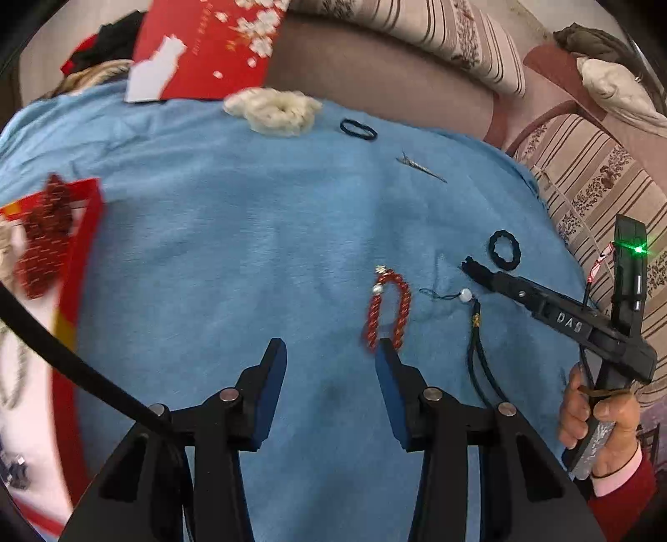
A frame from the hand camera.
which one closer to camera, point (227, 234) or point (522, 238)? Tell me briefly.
Weighing point (227, 234) against point (522, 238) for camera distance, the nearer is point (227, 234).
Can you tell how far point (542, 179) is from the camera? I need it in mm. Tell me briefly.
The depth of point (542, 179) is 460 mm.
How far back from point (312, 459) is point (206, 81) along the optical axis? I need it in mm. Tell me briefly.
The depth gap between point (312, 459) and the farther point (206, 81) is 147 mm.
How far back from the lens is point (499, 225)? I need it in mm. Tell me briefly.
In camera coordinates, point (499, 225) has a depth of 311 mm.
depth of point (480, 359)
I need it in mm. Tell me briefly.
The range from the camera to point (480, 359) is 187 mm.
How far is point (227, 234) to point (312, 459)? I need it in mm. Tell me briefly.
The Euclidean distance from point (227, 234) to point (312, 459) measures 161 mm.
